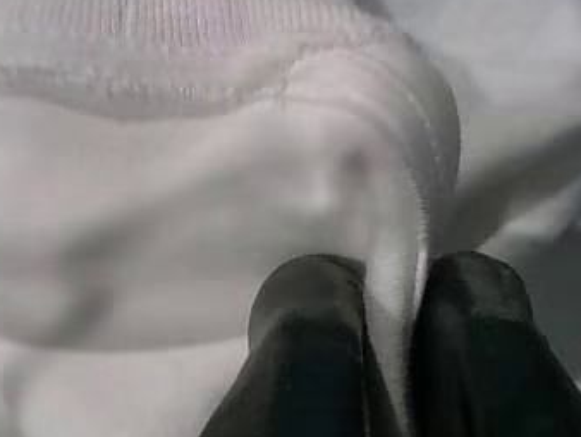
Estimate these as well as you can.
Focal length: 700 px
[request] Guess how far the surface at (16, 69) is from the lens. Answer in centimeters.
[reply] 9.7 centimeters
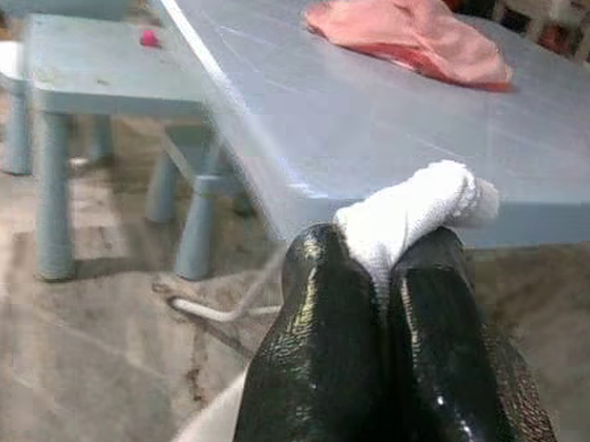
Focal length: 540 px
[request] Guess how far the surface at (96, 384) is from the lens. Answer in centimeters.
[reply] 106.2 centimeters
